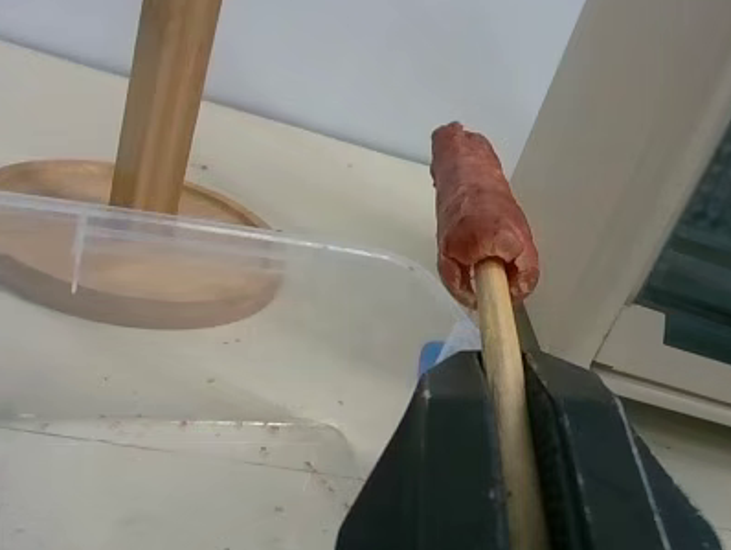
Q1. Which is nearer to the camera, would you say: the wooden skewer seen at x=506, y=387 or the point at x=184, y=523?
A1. the wooden skewer seen at x=506, y=387

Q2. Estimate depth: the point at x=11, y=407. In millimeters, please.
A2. around 222 millimeters

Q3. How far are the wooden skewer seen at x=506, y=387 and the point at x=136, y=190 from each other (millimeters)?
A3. around 263 millimeters

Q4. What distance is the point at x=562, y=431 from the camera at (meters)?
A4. around 0.069 meters

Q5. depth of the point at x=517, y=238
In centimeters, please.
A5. around 11.4 centimeters

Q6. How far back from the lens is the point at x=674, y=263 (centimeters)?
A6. around 27.3 centimeters

